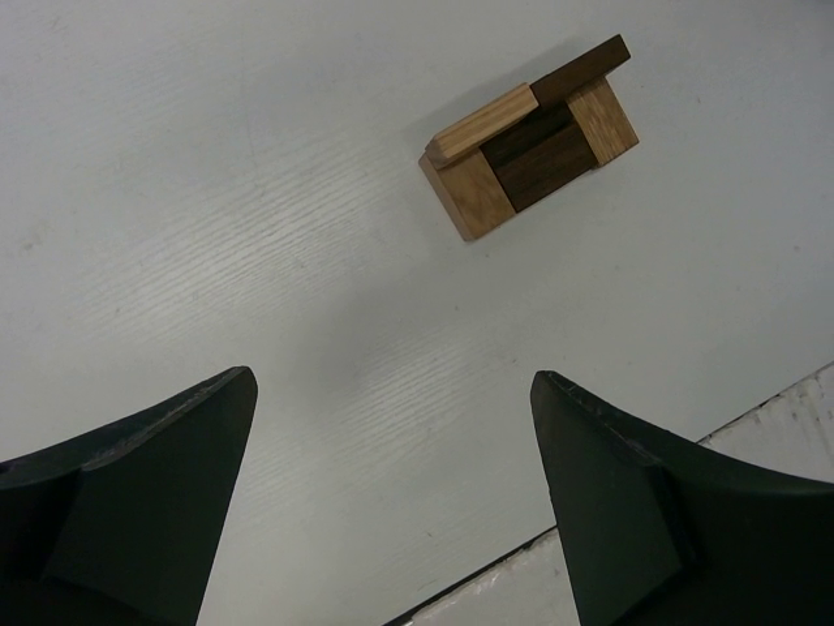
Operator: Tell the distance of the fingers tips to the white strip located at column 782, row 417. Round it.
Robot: 37 centimeters
